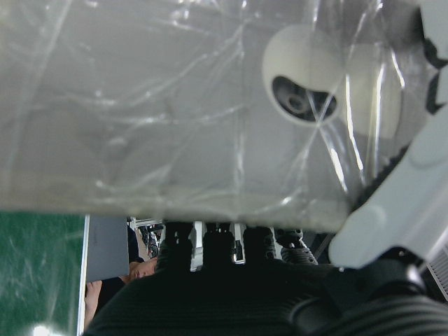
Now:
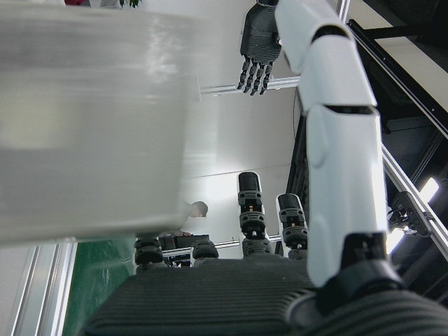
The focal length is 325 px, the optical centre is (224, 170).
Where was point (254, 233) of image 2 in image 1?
moved
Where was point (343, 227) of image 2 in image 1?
moved
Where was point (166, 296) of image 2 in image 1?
on the gripper
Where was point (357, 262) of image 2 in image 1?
on the gripper
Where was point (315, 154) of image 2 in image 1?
moved
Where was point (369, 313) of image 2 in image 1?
on the gripper
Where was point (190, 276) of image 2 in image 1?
on the gripper
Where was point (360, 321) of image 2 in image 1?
on the gripper
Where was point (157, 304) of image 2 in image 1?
on the gripper
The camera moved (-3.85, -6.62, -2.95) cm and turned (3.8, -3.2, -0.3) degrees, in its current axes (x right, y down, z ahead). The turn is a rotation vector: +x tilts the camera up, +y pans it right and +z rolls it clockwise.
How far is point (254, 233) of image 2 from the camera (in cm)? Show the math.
In image 1: it moved, so can't triangulate
Depth ≈ 20.8 cm
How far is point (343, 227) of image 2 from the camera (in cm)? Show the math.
In image 1: it moved, so can't triangulate
Depth ≈ 10.0 cm
